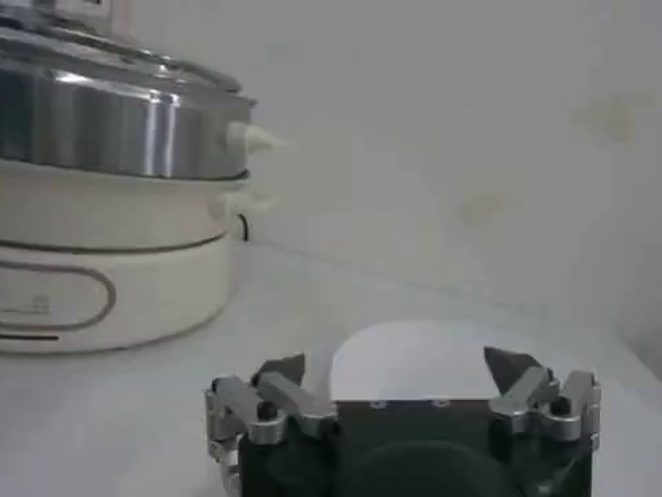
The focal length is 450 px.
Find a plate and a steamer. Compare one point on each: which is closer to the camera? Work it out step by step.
Plate: at (401, 354), depth ≈ 45.6 cm
Steamer: at (77, 130), depth ≈ 30.8 cm
Compare the depths: 30.8 < 45.6
Closer: steamer
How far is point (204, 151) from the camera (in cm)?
37.6
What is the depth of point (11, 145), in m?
0.297
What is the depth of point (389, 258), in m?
0.729
